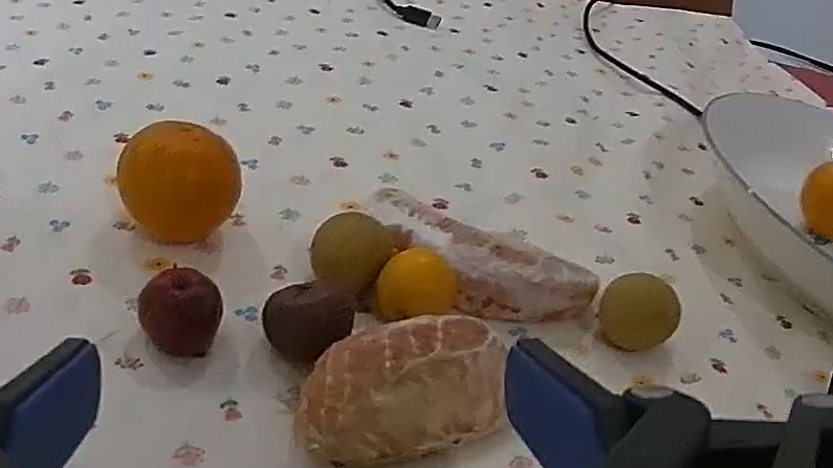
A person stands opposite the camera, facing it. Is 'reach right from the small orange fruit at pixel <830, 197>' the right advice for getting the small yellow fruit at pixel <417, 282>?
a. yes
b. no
a
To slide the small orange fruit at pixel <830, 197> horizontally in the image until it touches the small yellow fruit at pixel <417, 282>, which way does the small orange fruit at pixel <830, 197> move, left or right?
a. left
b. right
a
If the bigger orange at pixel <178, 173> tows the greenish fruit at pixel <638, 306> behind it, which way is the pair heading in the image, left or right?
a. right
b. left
b
